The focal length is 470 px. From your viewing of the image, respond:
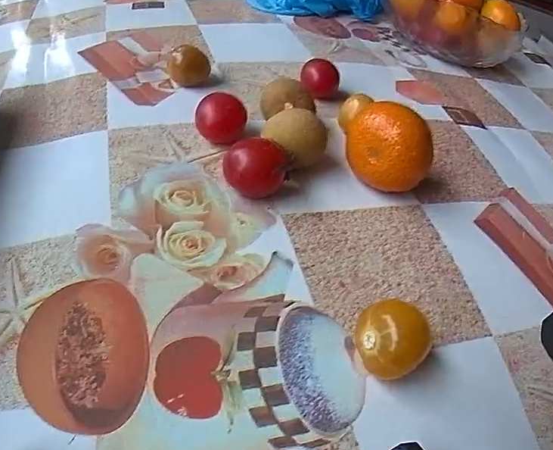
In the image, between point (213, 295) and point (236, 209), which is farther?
point (236, 209)

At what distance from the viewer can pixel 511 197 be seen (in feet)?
0.71

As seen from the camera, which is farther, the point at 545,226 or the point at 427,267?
the point at 545,226

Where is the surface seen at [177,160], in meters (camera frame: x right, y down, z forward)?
(-0.041, -0.028, 0.196)

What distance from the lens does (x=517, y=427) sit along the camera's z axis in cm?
13.0

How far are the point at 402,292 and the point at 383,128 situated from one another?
0.06 m

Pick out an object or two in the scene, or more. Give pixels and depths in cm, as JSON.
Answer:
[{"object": "small yellow-orange fruit", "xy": [391, 339], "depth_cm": 12.6}]

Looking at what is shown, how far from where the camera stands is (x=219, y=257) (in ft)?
0.53

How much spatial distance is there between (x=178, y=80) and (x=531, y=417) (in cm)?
22.2

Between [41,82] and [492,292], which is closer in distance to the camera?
[492,292]

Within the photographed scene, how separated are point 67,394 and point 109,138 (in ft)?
0.41

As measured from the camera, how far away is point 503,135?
26.5cm

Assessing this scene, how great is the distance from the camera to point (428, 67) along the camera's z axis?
1.039 ft

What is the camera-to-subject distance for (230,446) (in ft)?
0.37

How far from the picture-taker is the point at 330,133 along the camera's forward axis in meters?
0.23

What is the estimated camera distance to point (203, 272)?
15.5 cm

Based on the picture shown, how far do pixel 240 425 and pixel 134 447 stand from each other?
30 millimetres

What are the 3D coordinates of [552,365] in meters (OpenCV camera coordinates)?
(0.108, 0.046, 0.149)
